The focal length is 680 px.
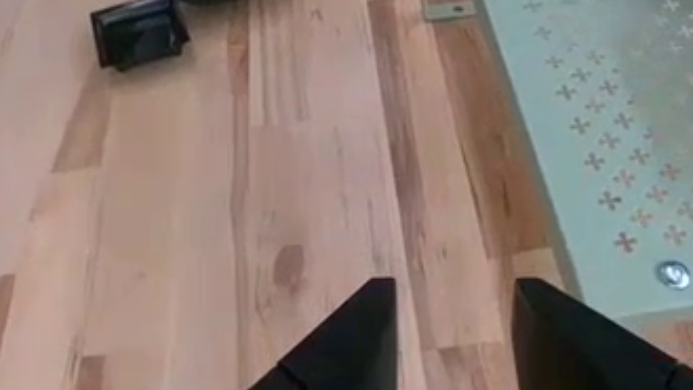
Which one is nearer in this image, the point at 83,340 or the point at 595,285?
the point at 595,285

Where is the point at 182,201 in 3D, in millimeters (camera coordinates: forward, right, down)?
(420, -98, 4)

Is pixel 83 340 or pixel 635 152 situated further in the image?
pixel 83 340

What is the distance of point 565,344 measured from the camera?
0.08 m

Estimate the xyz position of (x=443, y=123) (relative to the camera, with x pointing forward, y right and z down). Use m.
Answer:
(0.436, 0.063, -0.046)

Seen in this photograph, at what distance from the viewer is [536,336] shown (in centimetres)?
8.7

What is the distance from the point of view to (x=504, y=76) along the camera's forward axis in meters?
0.25

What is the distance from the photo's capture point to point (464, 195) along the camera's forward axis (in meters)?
0.40

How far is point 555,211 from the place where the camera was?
21.4 cm

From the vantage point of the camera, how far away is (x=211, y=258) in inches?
15.56

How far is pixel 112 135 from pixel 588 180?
333mm

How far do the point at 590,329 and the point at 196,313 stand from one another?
1.042 ft

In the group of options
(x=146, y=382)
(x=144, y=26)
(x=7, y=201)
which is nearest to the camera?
(x=146, y=382)

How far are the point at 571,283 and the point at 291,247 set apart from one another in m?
0.21

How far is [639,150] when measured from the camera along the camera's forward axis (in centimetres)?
22.4

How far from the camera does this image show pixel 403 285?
0.37 meters

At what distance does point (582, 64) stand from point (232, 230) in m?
0.23

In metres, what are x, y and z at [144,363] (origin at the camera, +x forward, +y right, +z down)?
(0.362, -0.104, 0.087)

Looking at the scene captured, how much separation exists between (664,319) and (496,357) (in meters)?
0.16

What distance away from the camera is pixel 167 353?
36.4 cm

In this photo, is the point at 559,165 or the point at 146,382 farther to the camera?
the point at 146,382

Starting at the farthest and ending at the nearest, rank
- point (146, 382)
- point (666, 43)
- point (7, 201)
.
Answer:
1. point (7, 201)
2. point (146, 382)
3. point (666, 43)

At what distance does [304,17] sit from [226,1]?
6.5 cm
